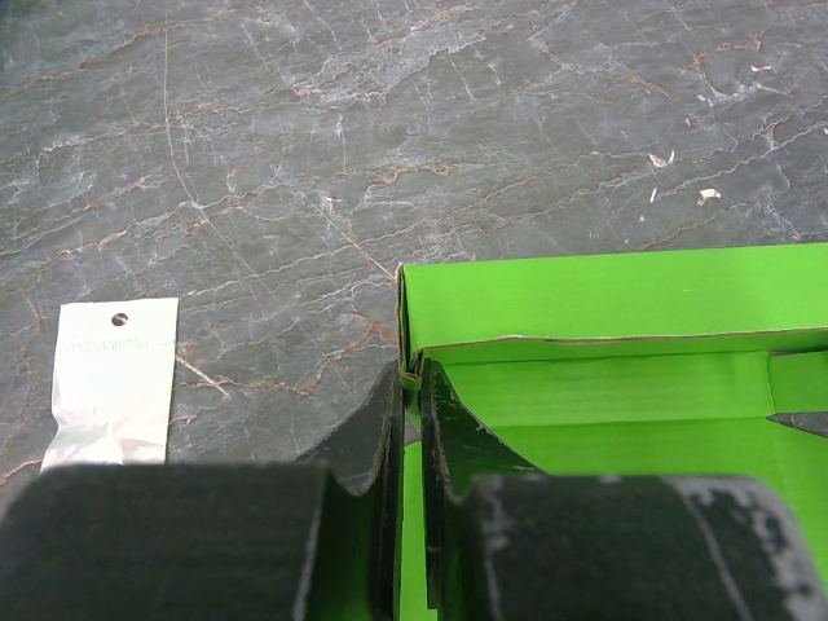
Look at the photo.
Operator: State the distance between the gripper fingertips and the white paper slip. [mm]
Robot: 128
